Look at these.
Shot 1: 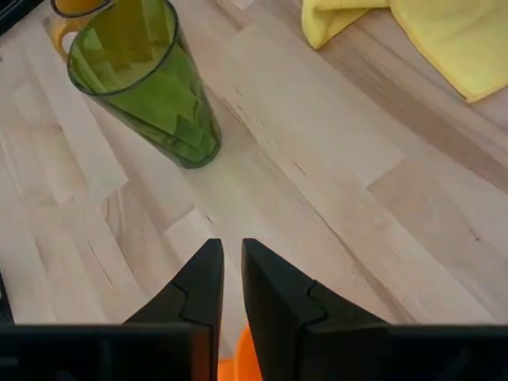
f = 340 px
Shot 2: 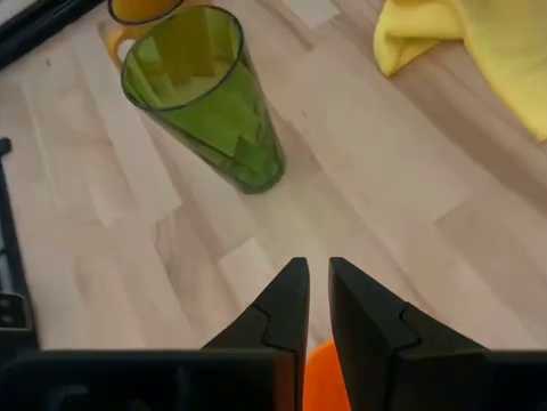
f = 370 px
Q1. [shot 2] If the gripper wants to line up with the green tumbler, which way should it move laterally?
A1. Left

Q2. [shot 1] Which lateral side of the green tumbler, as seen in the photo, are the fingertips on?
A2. Right

